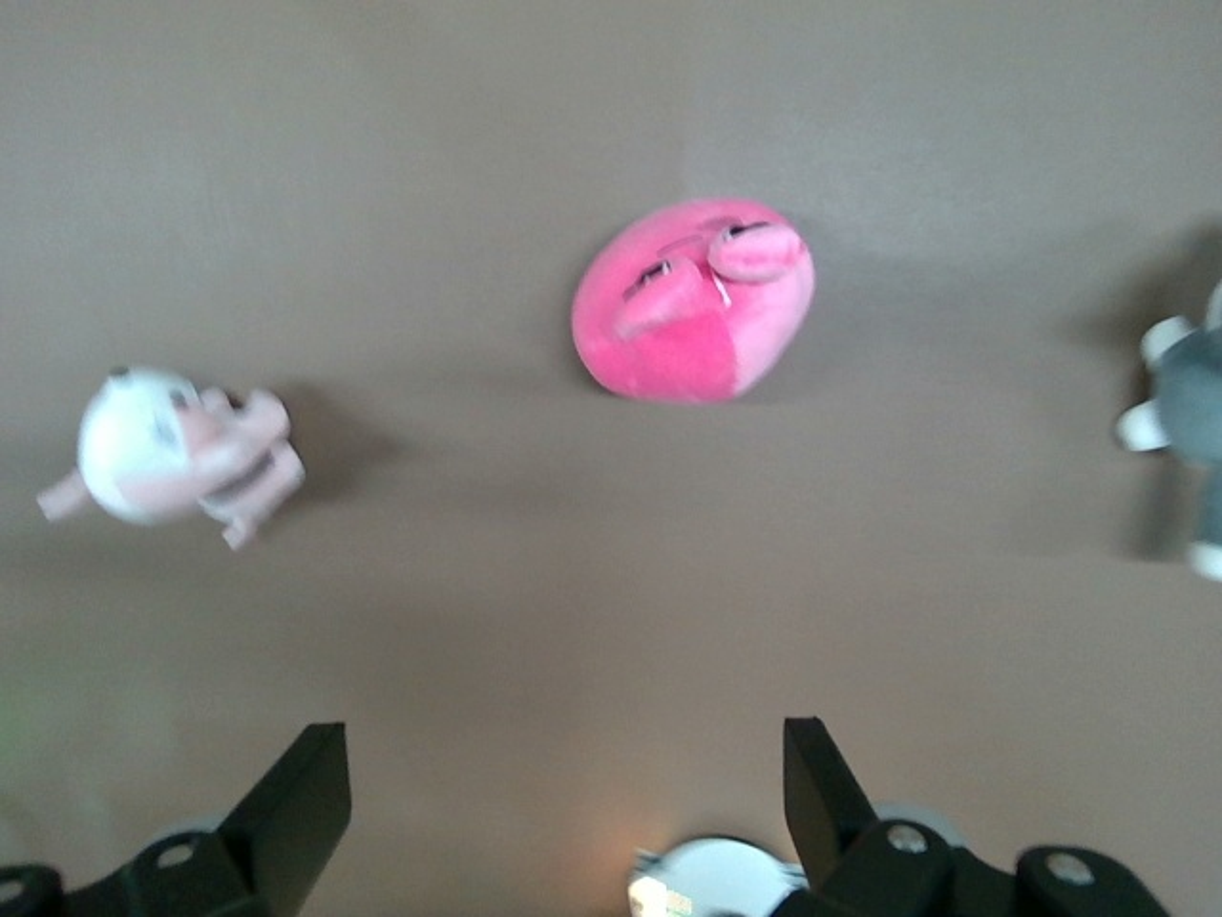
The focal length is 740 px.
(1) In this wrist-camera shot, is the pink toy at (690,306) to the right or the left of the small pale pink-and-white puppy plush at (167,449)?
Solution: Right.
(2) Is the pink toy narrow enough for gripper fingers that max out at 0.073 meters?
Solution: No.
(3) In image coordinates, must the small pale pink-and-white puppy plush move up or down to reach the pink toy?
Solution: Up.
